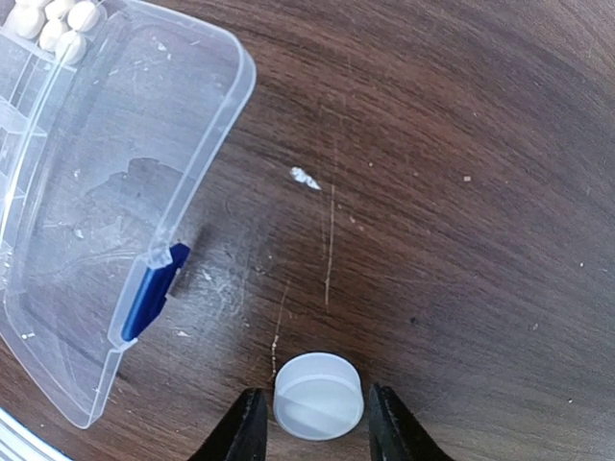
(1) From the camera, how far is the white cap at (319, 396)?
a. 37.1 cm
b. 8.5 cm
c. 77.4 cm
d. 17.8 cm
Solution: b
(2) What's the distance to the spot at pixel (366, 381) from the camera position?
a. 21.7 cm
b. 10.1 cm
c. 4.7 cm
Solution: b
(3) What depth would a depth sensor at the camera report for the spot at pixel (465, 431)?
a. 10.7 cm
b. 22.4 cm
c. 5.1 cm
d. 46.9 cm
Solution: a
(4) Quick one: depth of the spot at pixel (230, 251)?
a. 4.5 cm
b. 9.3 cm
c. 40.6 cm
d. 19.5 cm
Solution: b
